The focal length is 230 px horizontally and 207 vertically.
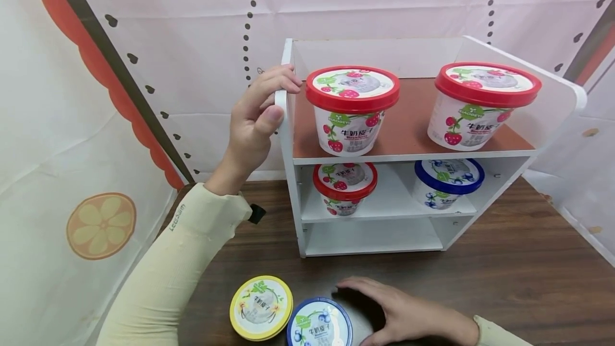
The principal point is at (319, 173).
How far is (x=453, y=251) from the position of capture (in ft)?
1.670

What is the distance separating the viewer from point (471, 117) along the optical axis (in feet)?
0.819

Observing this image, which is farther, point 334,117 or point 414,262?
point 414,262

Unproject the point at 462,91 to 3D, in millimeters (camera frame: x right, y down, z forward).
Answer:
(145, -93, 238)

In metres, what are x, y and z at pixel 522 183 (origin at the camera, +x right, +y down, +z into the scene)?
(0.566, 0.032, 0.653)

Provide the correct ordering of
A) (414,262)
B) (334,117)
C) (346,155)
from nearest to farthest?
1. (334,117)
2. (346,155)
3. (414,262)

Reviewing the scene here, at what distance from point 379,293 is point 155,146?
1.922 feet

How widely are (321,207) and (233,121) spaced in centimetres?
21.9

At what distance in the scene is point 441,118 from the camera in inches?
10.88

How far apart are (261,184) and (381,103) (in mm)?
535

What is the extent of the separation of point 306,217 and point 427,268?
292 mm

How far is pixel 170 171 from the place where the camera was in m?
0.606

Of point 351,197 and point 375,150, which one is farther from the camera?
point 351,197

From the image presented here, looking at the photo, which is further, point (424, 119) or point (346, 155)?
point (424, 119)

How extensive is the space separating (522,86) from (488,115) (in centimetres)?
4.3

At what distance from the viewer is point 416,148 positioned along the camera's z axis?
293mm

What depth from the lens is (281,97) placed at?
0.235m

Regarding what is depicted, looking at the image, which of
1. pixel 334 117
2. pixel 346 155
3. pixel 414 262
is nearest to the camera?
pixel 334 117

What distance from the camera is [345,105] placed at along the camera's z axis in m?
0.221

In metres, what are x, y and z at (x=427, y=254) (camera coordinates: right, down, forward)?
(0.234, 0.197, 0.508)

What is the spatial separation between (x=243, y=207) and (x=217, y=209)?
1.33 inches

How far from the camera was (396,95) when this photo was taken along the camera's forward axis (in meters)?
0.230

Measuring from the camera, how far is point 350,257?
1.672 ft
